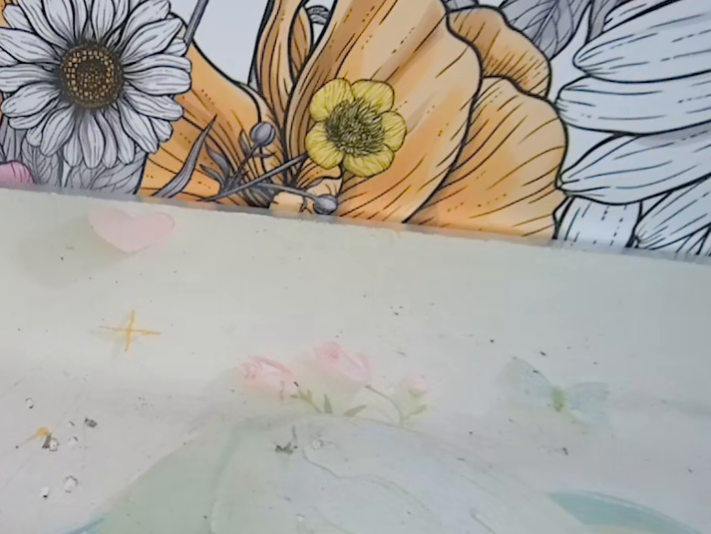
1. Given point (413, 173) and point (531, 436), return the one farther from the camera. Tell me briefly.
Farther: point (413, 173)
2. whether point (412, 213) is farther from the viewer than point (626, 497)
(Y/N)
Y
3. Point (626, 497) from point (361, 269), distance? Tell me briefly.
Around 15.9 cm, point to point.
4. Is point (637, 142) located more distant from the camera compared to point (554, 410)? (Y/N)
Y
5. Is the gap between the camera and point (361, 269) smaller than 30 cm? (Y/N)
N
